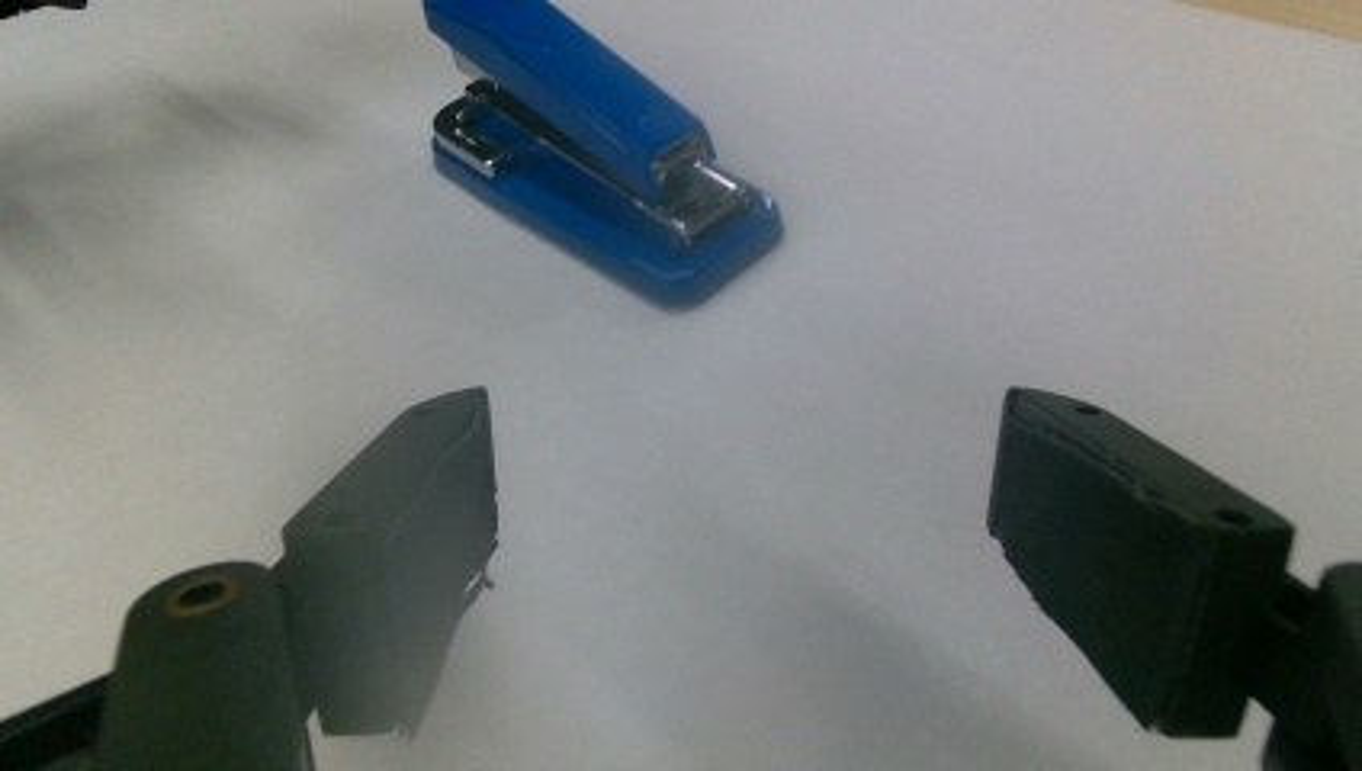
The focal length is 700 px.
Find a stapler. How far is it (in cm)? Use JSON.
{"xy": [570, 142], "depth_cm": 21.2}
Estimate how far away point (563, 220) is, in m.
0.21
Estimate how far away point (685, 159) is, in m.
0.19
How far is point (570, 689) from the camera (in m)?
0.14
